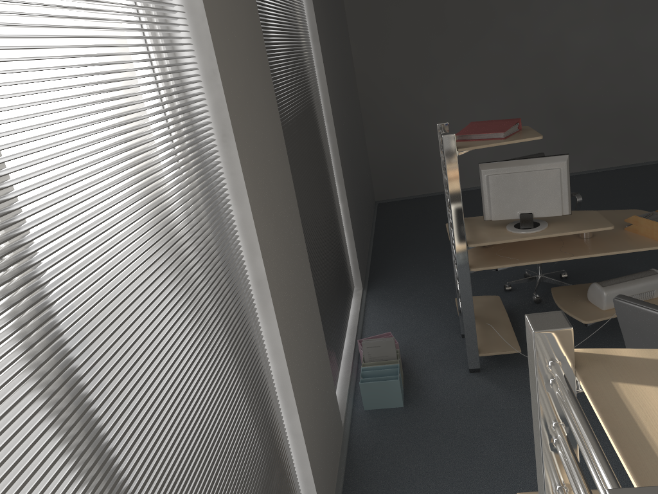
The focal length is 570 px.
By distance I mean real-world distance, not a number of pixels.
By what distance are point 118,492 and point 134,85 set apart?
96cm

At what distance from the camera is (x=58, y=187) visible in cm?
110

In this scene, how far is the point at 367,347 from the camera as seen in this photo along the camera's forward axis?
12.2 feet

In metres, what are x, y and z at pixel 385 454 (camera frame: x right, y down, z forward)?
(0.31, 1.14, 3.14)

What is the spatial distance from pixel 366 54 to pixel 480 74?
150 centimetres

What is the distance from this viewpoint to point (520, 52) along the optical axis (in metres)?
7.24

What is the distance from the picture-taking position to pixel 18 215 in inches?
38.9

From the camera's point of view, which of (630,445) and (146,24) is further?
(146,24)

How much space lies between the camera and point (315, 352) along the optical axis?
2.87 metres

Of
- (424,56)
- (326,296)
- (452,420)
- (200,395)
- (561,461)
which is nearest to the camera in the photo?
(561,461)

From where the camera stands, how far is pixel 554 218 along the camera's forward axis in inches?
142

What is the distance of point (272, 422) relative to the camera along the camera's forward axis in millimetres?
2236

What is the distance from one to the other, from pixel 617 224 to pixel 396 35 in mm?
4557

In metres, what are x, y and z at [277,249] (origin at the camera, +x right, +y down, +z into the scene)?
(-0.22, 0.01, 2.40)

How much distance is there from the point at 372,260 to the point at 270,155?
3617mm

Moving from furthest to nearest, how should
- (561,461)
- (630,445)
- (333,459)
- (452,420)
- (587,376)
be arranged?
(452,420), (333,459), (561,461), (587,376), (630,445)

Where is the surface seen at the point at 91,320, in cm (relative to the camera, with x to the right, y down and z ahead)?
(-47, 15, 114)

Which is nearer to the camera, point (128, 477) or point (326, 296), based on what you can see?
point (128, 477)

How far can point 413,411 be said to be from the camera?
11.3 ft

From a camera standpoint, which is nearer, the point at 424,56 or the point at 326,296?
the point at 326,296

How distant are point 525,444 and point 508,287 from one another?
1.90 meters

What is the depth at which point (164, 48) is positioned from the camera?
6.15ft

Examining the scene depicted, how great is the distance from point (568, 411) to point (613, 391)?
3.4 inches
